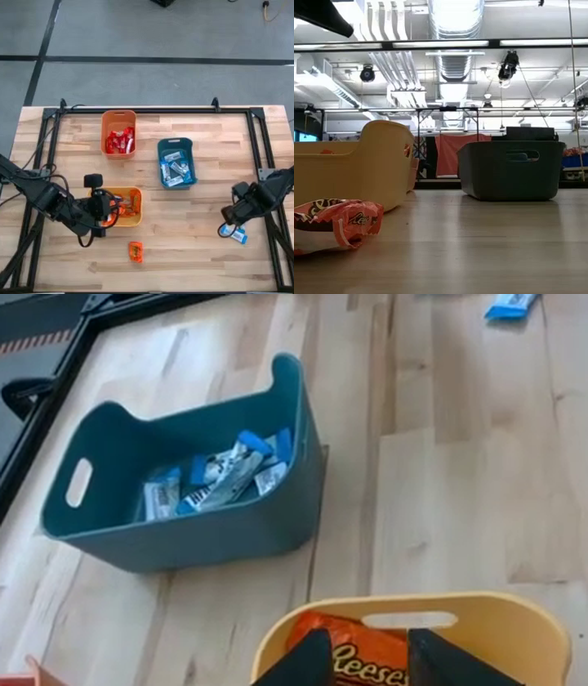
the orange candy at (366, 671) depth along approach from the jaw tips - 0.116 meters
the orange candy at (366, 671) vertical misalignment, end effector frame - 0.080 meters down
